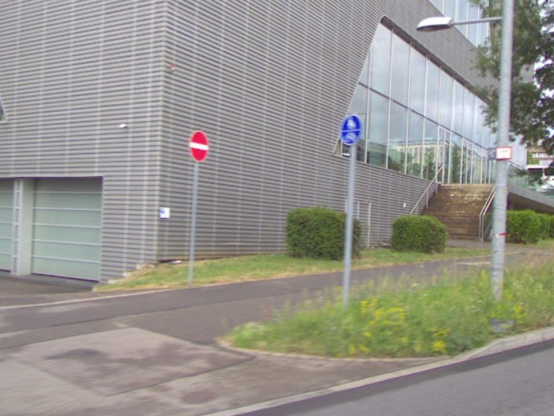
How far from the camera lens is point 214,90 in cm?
1886

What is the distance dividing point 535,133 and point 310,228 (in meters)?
6.36

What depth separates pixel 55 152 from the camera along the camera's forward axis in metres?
18.9

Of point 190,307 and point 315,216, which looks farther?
point 315,216

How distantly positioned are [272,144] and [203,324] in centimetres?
1364

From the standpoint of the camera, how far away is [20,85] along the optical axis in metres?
19.9

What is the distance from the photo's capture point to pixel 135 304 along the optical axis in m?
9.86

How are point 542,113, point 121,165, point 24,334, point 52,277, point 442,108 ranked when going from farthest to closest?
point 442,108, point 52,277, point 121,165, point 542,113, point 24,334

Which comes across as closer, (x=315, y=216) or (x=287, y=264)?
(x=287, y=264)

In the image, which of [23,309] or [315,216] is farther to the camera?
[315,216]

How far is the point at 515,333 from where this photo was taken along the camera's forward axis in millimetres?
8767

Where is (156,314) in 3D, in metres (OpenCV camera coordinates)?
(-1.71, 1.45, 9.13)

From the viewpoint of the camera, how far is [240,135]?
784 inches

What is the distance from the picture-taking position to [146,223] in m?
17.1

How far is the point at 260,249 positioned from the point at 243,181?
230 centimetres

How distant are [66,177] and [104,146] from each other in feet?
8.11

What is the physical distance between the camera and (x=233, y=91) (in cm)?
1972

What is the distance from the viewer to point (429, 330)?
27.4ft

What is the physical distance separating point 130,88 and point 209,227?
4339 millimetres

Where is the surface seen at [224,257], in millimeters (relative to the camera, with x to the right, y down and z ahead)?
(-1549, 1407, 19015)

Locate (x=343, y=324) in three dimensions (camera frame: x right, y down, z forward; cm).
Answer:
(80, 135, 786)

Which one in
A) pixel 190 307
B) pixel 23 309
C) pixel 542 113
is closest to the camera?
pixel 23 309

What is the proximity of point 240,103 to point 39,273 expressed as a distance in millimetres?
8144
